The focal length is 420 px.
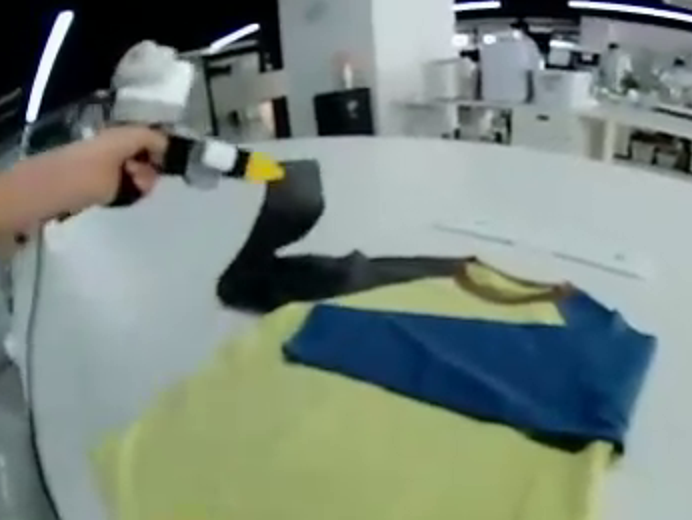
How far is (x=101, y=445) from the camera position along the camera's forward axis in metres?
0.316

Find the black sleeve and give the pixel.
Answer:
(281, 233)

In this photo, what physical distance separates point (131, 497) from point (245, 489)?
0.103 metres

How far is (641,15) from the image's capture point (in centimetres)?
386.9

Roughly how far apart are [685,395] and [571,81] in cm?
231.7

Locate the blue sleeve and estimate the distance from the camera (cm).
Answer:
(481, 363), 31.3 cm

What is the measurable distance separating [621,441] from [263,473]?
24.5 centimetres

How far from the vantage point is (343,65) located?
2.887 meters

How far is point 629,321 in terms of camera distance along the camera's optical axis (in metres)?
0.328

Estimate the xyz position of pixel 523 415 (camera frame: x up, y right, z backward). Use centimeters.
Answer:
(-10.6, 12.0, -25.7)

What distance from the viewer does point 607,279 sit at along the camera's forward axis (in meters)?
0.401

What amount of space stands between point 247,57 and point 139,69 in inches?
213.22

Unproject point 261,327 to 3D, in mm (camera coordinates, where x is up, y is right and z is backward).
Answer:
(-65, -88, -423)

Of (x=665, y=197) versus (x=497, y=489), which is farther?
(x=665, y=197)

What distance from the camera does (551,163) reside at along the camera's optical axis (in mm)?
860

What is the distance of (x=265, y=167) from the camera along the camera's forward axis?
0.406m

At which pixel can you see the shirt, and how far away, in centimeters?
(391, 513), 21.4 centimeters

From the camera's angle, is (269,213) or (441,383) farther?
(269,213)

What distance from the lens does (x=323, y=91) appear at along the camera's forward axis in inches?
121.58

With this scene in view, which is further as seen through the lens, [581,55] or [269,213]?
[581,55]
